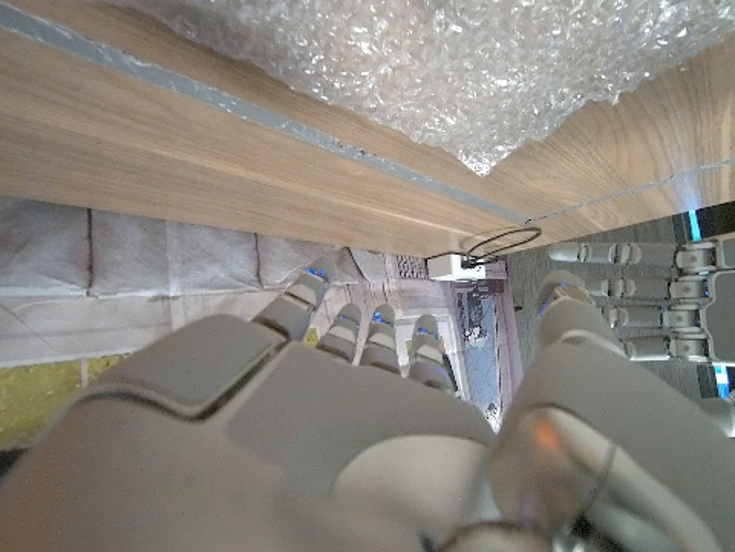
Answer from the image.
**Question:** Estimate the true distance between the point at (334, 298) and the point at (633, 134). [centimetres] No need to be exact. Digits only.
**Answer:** 44

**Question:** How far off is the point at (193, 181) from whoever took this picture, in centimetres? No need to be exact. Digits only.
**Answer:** 36

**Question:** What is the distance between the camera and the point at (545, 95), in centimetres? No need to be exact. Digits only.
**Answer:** 24

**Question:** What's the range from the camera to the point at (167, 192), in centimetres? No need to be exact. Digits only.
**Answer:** 38

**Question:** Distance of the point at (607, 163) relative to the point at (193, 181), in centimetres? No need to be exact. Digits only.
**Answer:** 44

